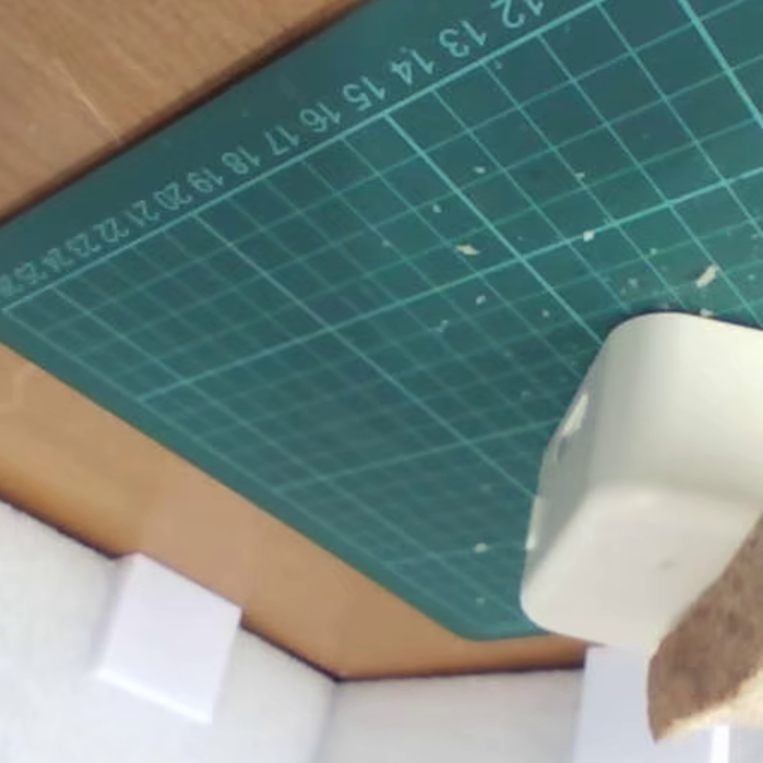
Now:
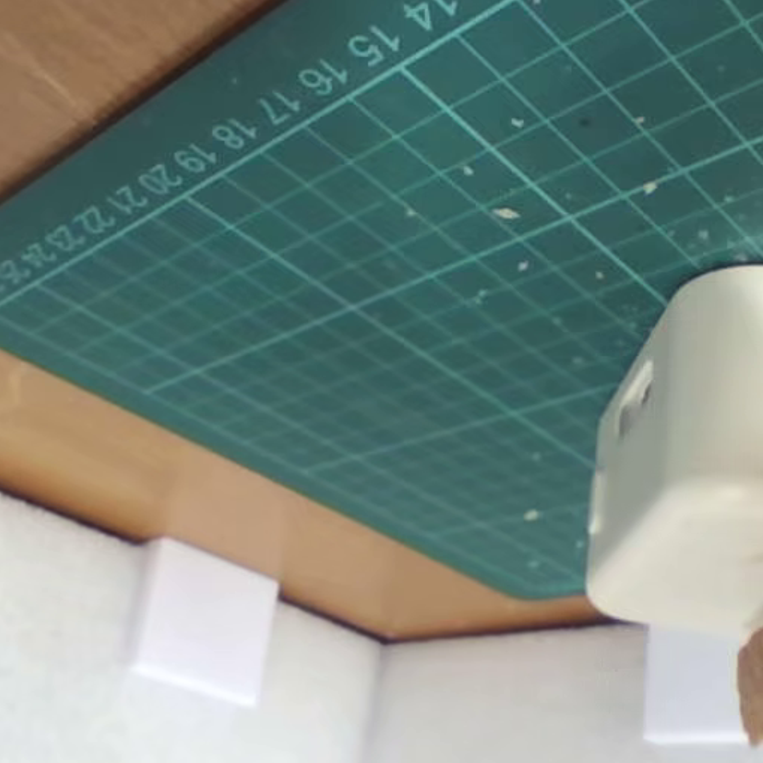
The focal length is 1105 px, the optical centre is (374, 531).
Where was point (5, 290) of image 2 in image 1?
[22, 291]
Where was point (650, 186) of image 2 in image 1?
[588, 235]
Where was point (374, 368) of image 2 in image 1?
[346, 390]
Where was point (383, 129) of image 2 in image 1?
[367, 166]
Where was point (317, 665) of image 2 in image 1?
[272, 692]
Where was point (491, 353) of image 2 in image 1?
[450, 382]
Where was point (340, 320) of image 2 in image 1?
[318, 341]
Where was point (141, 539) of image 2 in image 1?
[116, 553]
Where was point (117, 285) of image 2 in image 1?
[124, 292]
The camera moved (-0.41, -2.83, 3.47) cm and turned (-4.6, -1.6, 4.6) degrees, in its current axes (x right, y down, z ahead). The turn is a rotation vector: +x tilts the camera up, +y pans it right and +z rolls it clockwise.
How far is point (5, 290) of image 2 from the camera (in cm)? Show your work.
Match in image 1: (22, 291)
Lens distortion: small
With the camera's turn undone = (22, 291) rotated by (4.6, 1.6, -4.6) degrees = (27, 227)
Shift in y = 227 - 290 = -63 px
Pixels from centre = 227 - 531 = -304 px
Depth = (focal length × move down - pixels from centre × move ahead) / shift = (1105 × (-2.83) - (-304) × 3.47) / (-63) = (-3127.15 - (-1054.88)) / (-63) = -2072.27 / (-63) = 32.9 cm
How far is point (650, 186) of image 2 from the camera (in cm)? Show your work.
Match in image 1: (588, 235)
Lens distortion: small
With the camera's turn undone = (588, 235) rotated by (4.6, 1.6, -4.6) degrees = (597, 118)
Shift in y = 118 - 186 = -68 px
Pixels from centre = 118 - 531 = -413 px
Depth = (focal length × move down - pixels from centre × move ahead) / shift = (1105 × (-2.83) - (-413) × 3.47) / (-68) = (-3127.15 - (-1433.11)) / (-68) = -1694.04 / (-68) = 24.9 cm
